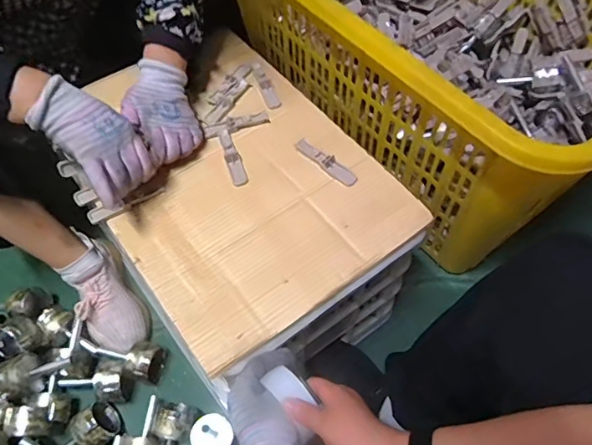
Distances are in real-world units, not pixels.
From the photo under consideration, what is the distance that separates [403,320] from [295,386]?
15.89 inches

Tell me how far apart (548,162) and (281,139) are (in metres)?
0.348

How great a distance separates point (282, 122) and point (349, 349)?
37.8cm

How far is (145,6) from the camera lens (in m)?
0.649

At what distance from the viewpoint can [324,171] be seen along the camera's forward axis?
2.141ft

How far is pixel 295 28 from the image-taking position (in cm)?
83.3

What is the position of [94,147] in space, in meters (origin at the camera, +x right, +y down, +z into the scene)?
(-0.222, -0.082, 0.520)

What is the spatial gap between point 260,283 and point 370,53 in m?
0.343

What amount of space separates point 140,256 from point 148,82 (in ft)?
0.764

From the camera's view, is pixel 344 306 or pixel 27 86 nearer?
pixel 27 86

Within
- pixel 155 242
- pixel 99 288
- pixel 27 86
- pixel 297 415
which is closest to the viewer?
pixel 297 415

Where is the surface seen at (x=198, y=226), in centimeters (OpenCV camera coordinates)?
(-12.6, 0.5, 60.9)

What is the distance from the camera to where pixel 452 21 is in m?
1.070

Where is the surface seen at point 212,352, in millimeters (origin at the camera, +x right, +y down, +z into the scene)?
(-92, 144, 512)

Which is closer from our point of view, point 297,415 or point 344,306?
point 297,415

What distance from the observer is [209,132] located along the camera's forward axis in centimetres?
68.4

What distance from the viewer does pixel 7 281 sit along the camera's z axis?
864mm

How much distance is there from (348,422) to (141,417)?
453 millimetres

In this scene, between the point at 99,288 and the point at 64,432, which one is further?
the point at 99,288

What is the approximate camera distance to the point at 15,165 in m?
0.739

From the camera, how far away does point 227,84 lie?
736mm

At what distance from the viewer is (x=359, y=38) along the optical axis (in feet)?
2.136

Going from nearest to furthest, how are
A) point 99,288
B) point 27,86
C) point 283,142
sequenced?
1. point 27,86
2. point 283,142
3. point 99,288
